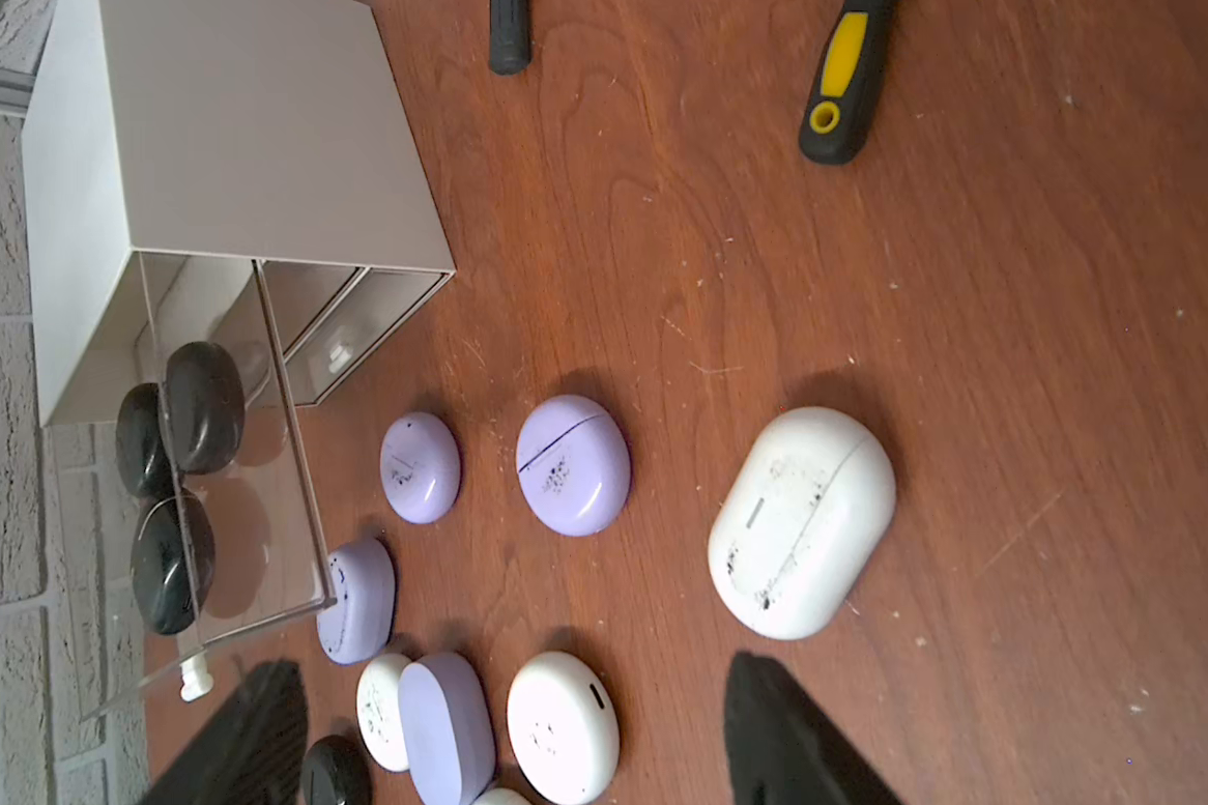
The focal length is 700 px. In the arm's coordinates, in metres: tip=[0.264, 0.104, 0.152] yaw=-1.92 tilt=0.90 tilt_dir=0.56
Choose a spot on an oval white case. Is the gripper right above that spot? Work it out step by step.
Oval white case: pixel (800, 521)
Where the gripper would land: (861, 527)
Gap right in the picture: about -0.014 m
Gap up in the picture: about 0.000 m
Picture right, in the arm's axes = (cos(yaw), sin(yaw)) = (cos(-1.92), sin(-1.92)) = (-0.342, -0.940)
Picture up, in the arm's axes = (-sin(yaw), cos(yaw)) = (0.940, -0.342)
Move = gap right * picture right + gap up * picture up = -0.014 * (-0.342, -0.940) + 0.000 * (0.940, -0.342) = (0.005, 0.013) m
Goal = tip + move = (0.264, 0.104) + (0.005, 0.013) = (0.269, 0.117) m
Length of the move = sqrt(0.005^2 + 0.013^2) = 0.014 m
Lined up (within 0.02 m)? 0.014 < 0.02, so yes
